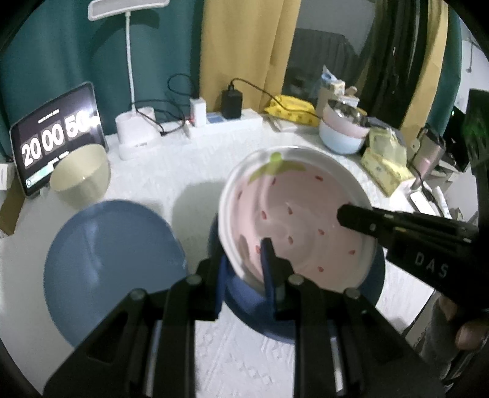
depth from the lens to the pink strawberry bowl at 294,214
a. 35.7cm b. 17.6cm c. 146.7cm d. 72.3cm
b
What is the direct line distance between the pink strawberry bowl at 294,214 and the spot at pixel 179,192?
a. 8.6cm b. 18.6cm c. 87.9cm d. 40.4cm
b
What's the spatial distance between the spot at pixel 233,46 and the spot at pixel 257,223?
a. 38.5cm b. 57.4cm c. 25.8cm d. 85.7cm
a
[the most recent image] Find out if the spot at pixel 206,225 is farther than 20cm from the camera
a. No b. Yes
b
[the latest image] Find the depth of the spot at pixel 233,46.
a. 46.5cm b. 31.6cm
b
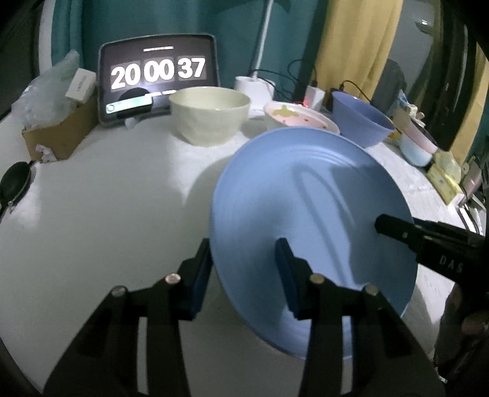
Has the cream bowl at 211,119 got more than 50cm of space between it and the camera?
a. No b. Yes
a
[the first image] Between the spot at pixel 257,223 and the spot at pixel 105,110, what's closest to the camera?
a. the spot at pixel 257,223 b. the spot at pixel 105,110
a
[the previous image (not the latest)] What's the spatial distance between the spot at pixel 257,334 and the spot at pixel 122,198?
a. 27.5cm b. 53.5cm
a
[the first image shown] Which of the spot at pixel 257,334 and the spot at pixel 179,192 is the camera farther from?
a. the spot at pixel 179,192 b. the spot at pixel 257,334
a
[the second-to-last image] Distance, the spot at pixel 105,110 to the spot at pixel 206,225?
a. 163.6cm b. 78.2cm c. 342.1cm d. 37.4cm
d
